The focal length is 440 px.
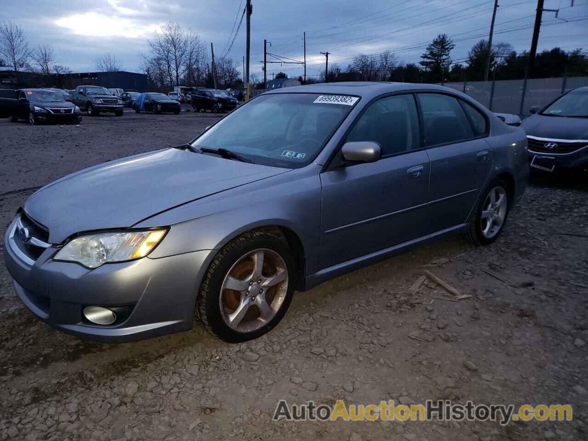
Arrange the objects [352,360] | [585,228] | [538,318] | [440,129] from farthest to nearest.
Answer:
[585,228], [440,129], [538,318], [352,360]

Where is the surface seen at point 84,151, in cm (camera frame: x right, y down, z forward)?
(-504, -167, 1069)

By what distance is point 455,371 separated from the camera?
103 inches

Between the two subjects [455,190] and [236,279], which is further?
[455,190]

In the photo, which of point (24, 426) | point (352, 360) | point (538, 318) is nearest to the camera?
point (24, 426)

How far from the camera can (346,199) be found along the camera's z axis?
315 cm

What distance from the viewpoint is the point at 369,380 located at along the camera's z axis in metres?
2.55

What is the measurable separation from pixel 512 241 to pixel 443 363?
103 inches

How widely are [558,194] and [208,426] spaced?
6575 mm

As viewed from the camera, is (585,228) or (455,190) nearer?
(455,190)

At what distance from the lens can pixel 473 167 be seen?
407cm

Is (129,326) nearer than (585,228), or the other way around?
(129,326)

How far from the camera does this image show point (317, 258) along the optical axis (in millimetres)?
3111

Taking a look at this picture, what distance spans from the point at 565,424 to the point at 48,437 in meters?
2.53

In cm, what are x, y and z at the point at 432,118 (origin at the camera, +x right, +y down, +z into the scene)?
(121, -89, 389)

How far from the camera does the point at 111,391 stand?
2445mm

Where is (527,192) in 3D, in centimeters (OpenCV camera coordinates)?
(364, -43, 692)

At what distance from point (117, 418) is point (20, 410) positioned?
1.68 ft

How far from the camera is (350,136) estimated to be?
3.25 m

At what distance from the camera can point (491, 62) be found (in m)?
50.3

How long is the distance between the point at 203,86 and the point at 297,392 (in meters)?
76.2

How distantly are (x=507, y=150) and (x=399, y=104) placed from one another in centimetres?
149

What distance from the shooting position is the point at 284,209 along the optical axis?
2.83 meters
